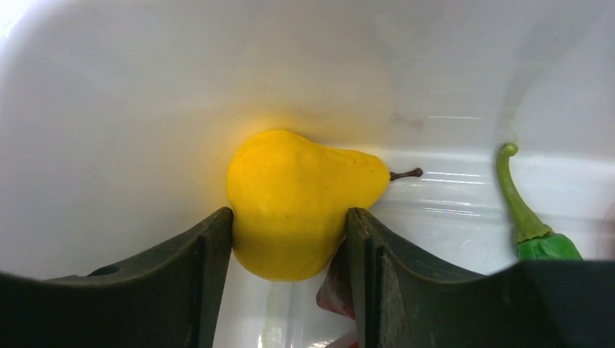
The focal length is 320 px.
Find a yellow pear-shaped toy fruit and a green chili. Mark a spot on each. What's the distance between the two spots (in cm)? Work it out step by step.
Yellow pear-shaped toy fruit: pixel (297, 180), depth ≈ 13.0 cm
Green chili: pixel (541, 243), depth ≈ 14.6 cm
Difference in the image plane ≈ 11.8 cm
Depth difference = 14.6 − 13.0 = 1.6 cm
Distance = √(difference in the image plane² + depth difference²) = √(11.8² + 1.6²) = 11.9 cm
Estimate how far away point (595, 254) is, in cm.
15.5
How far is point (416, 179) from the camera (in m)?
0.178
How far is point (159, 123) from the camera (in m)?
0.111
